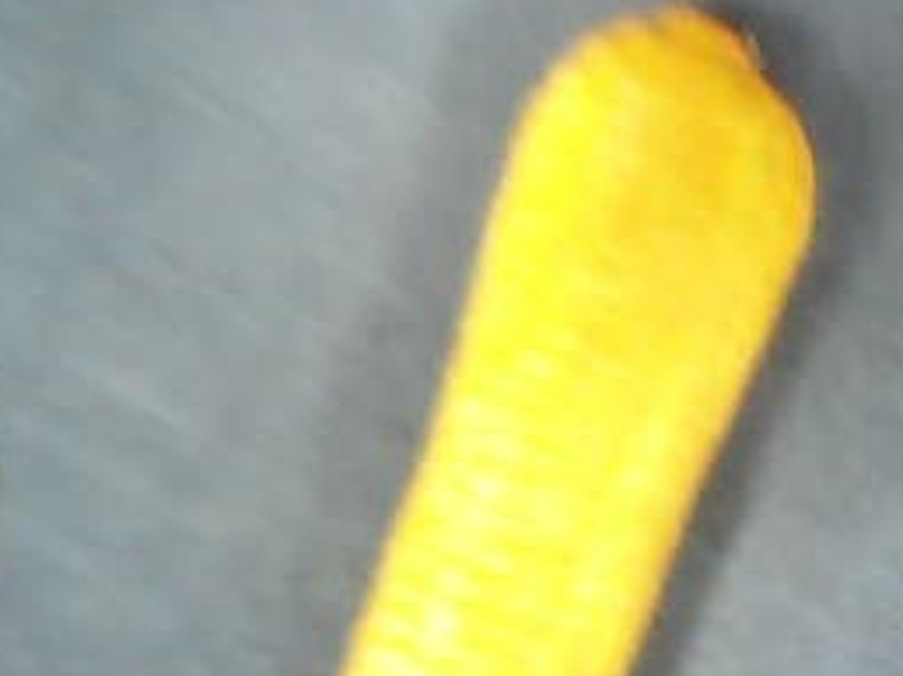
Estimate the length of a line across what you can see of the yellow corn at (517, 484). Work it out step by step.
Real size ≈ 3.7 cm
Endpoints: (426, 455), (675, 536)
Apparent size = √((675 − 426)² + (536 − 455)²) = 262 px
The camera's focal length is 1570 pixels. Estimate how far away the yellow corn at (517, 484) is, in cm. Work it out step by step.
Depth = focal length × real size ÷ apparent size = 1570 × 3.7 ÷ 262 = 22.2 cm
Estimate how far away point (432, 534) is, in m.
0.223
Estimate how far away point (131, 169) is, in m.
0.255
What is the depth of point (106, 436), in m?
0.250
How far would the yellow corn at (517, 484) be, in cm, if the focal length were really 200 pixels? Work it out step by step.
Depth = focal length × real size ÷ apparent size = 200 × 3.7 ÷ 262 = 2.8 cm
